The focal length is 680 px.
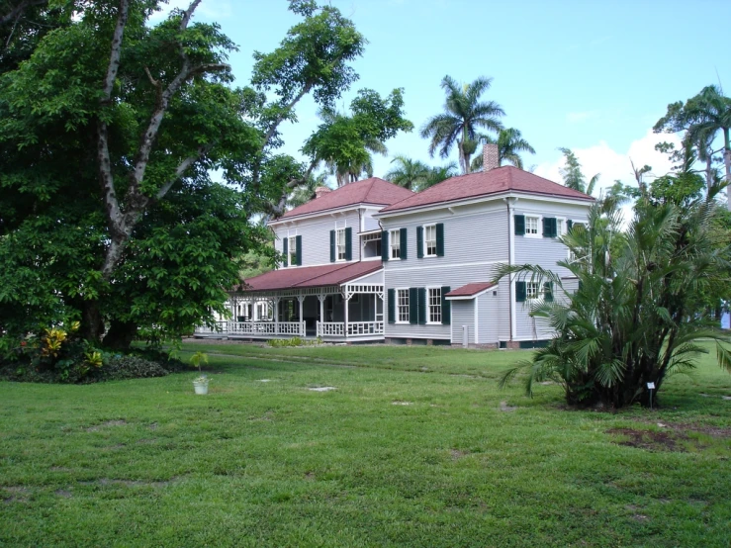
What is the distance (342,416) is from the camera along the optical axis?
9367 mm

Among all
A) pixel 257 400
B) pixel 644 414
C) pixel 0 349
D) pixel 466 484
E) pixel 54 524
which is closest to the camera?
pixel 54 524

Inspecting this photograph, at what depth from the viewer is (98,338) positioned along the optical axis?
1612 cm

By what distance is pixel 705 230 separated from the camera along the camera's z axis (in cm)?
980

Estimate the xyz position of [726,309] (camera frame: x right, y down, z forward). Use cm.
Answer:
(528, 51, 995)

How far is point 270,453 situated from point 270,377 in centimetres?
790

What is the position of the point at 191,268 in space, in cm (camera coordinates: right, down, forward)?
(-382, -12, 1494)

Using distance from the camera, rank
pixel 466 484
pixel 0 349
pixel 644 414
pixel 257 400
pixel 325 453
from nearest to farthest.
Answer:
pixel 466 484 → pixel 325 453 → pixel 644 414 → pixel 257 400 → pixel 0 349

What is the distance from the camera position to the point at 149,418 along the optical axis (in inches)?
363

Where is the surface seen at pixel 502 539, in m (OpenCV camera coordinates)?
(0.94, 1.83, 4.68)

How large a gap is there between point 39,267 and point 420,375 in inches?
341

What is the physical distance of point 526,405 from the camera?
34.1 feet

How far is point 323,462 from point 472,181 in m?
23.0

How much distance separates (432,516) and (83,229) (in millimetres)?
12306

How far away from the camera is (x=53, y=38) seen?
46.4 ft

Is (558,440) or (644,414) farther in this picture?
(644,414)

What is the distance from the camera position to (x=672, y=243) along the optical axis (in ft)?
32.4

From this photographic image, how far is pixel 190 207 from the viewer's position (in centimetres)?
1638

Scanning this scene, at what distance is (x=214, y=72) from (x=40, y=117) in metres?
4.70

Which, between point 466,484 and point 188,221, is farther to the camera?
point 188,221

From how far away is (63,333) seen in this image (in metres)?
14.3

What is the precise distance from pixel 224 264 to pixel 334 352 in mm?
8217

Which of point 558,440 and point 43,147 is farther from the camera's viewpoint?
point 43,147
